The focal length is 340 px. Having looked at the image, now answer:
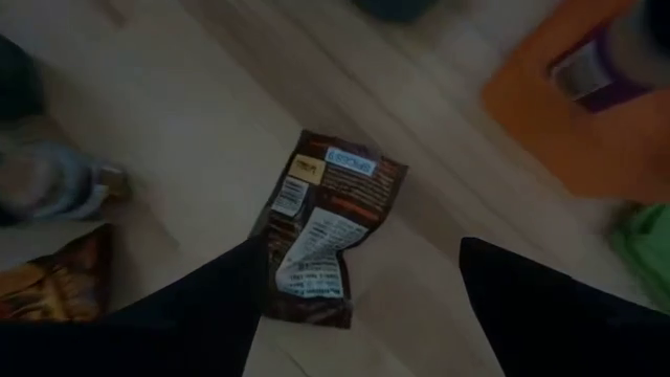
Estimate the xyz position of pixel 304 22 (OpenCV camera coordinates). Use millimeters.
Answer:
(-24, -118, 240)

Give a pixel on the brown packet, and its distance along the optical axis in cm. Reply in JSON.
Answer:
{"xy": [318, 230], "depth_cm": 20.7}

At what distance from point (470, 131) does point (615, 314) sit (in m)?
0.197

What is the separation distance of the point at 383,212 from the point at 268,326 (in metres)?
0.102

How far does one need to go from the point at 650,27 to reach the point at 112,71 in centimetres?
30.4

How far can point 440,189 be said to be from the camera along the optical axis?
0.233 m

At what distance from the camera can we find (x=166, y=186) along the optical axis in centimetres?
22.0

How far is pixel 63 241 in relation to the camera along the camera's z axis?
21.2cm

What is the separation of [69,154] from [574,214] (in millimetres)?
313

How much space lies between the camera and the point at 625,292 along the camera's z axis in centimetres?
23.4

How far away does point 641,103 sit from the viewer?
246mm

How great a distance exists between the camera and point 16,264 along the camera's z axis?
20.9 centimetres

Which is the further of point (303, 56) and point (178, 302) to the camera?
point (303, 56)

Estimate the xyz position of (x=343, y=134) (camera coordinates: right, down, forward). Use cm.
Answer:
(0.4, -3.8, 23.2)

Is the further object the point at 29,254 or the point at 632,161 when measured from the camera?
the point at 632,161

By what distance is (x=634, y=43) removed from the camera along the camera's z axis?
0.539 feet

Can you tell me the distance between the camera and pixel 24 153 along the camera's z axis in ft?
0.528

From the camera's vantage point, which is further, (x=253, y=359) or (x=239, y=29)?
(x=239, y=29)
